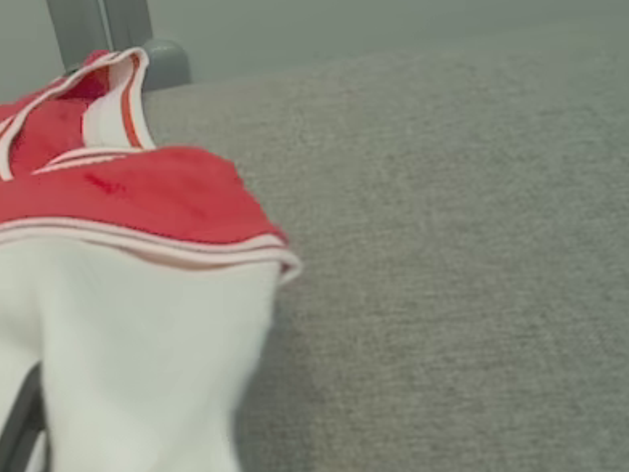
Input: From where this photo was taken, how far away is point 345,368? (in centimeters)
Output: Relative to the camera, point 345,368 sits at a depth of 17.8 cm.
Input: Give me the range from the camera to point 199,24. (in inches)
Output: The camera sees point 199,24 at a depth of 24.2 in.
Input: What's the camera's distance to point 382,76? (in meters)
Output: The z-distance from the camera to point 382,76 is 0.302 m.
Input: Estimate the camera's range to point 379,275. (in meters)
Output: The estimated depth of point 379,275 from the camera is 0.202 m.
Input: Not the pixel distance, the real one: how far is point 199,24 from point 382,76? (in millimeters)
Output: The actual distance between point 199,24 and point 382,76 is close to 346 mm.
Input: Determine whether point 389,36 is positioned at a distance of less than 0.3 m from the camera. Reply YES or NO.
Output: NO
